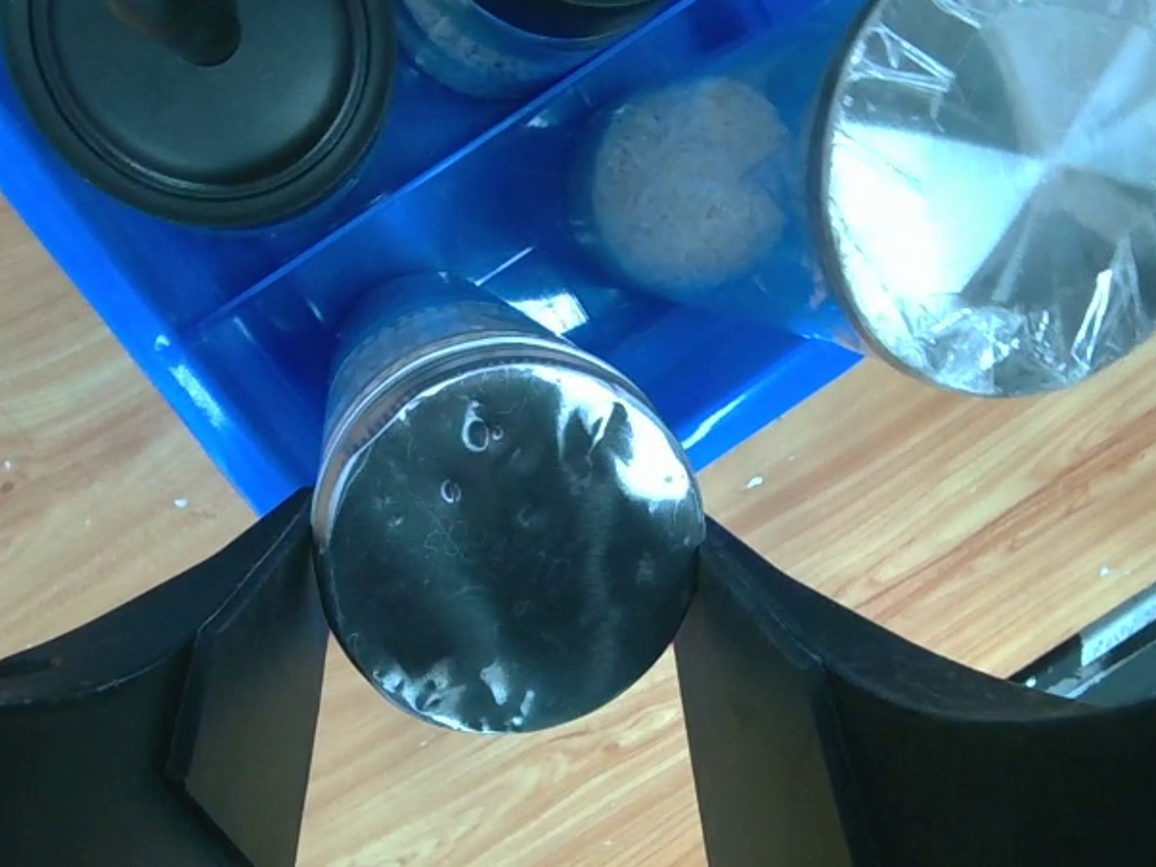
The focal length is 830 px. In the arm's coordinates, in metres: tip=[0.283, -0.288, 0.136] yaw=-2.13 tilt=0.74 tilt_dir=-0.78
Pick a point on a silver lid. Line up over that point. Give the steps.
Silver lid: at (508, 533)
Going straight down, the gripper lands at: (504, 519)
Offset right in the picture ≈ -0.005 m
Offset up in the picture ≈ 0.008 m
Picture right, in the arm's axes = (cos(yaw), sin(yaw)) = (cos(-2.13), sin(-2.13)) = (-0.531, -0.848)
Picture up, in the arm's axes = (-sin(yaw), cos(yaw)) = (0.848, -0.531)
Move = offset right * picture right + offset up * picture up = -0.005 * (-0.531, -0.848) + 0.008 * (0.848, -0.531) = (0.009, 0.000) m
Goal = tip + move = (0.283, -0.288) + (0.009, 0.000) = (0.292, -0.288) m
Distance to move = sqrt(0.009^2 + 0.000^2) = 0.009 m
Already lined up (within 0.02 m)? 0.009 < 0.02, so yes
